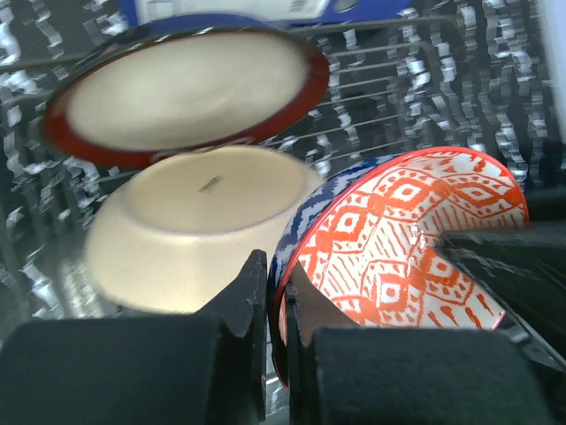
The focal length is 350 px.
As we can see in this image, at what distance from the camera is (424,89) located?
45.1cm

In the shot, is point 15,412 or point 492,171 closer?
point 15,412

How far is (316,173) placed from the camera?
275 mm

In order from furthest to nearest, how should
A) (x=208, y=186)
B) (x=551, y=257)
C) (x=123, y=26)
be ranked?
1. (x=123, y=26)
2. (x=208, y=186)
3. (x=551, y=257)

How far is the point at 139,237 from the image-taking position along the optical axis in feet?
0.672

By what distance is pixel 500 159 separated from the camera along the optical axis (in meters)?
0.491

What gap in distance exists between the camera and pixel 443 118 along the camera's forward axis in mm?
459

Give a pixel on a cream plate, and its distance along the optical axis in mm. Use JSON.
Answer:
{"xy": [195, 222], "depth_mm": 214}

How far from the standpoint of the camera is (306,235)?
0.108 m

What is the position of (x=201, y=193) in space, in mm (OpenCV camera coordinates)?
(-60, -16, 248)

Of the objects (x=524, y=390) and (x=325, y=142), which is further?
(x=325, y=142)

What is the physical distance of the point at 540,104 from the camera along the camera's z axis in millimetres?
519

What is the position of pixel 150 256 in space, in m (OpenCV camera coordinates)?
(-0.076, 0.023, 0.197)

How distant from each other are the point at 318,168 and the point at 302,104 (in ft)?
0.374

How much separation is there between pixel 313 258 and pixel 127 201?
0.480 ft

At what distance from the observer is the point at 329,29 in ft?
1.338

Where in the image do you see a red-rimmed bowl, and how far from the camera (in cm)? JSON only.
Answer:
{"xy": [185, 88], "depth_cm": 21.8}

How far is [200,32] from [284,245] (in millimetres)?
115

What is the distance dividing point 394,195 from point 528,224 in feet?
0.178
